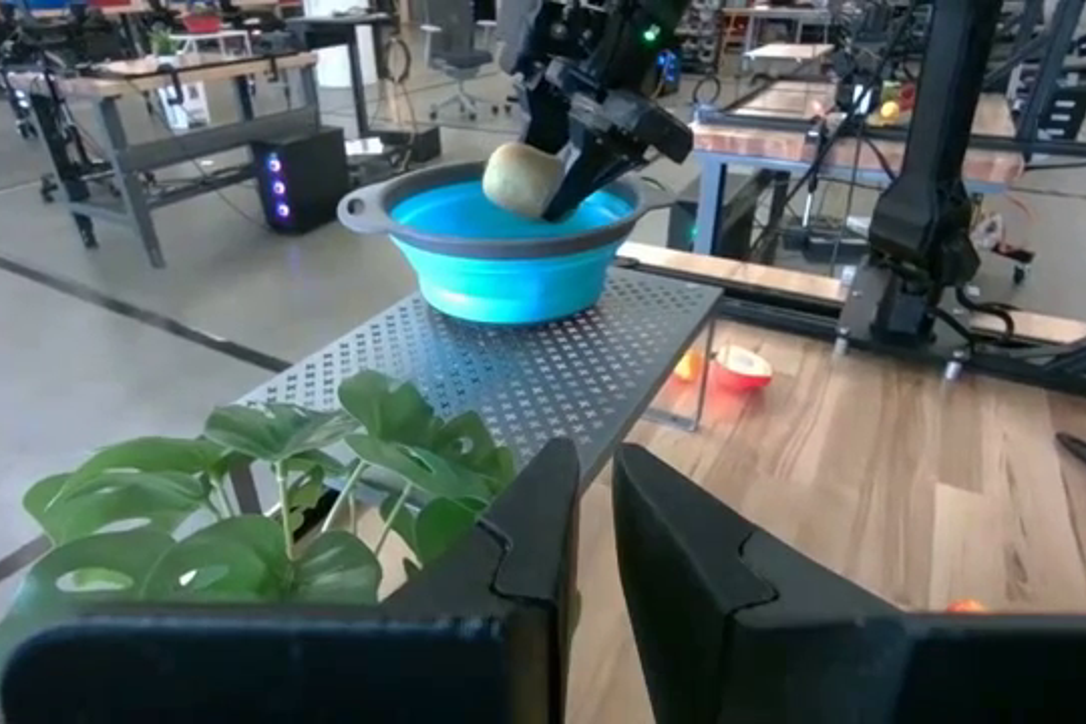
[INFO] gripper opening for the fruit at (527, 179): 5.6cm.
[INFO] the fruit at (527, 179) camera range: 44.8cm.
